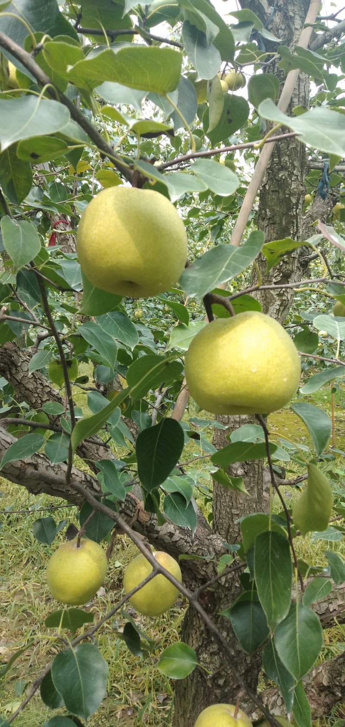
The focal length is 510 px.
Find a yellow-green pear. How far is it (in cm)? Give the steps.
Location: (243, 366)
Opposite edges: (186, 371), (298, 360)
Apparent size = √((298 − 186)² + (371 − 360)²) = 113 px
Physical size ≈ 8.6 cm
Distance from the camera = focal length × physical size ÷ apparent size = 510 × 8.6 ÷ 113 = 38.8 cm
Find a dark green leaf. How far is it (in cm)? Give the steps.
Location: (273, 575)
Opposite edges: (270, 530), (274, 629)
Apparent size = √((274 − 270)² + (629 − 530)²) = 99 px
Physical size ≈ 9.3 cm
Distance from the camera = focal length × physical size ÷ apparent size = 510 × 9.3 ÷ 99 = 47.9 cm
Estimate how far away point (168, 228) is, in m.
0.371
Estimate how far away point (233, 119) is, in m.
0.636
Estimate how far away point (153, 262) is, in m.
0.372
